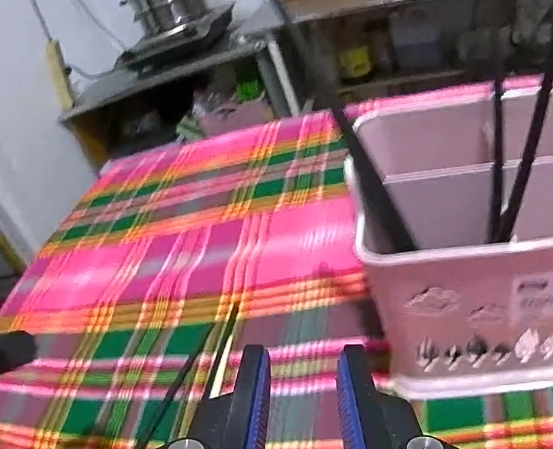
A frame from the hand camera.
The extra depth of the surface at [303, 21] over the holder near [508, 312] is 97 centimeters.
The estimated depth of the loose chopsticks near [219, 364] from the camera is 33 centimeters.
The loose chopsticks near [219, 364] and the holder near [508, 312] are 21 centimeters apart.
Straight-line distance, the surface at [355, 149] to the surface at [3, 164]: 134 centimeters.
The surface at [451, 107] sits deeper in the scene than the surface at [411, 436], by 17 centimeters.
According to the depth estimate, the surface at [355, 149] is 23 centimeters from the camera.
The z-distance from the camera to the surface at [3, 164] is 124 centimeters.
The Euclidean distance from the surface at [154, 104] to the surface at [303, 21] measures 64 centimeters.
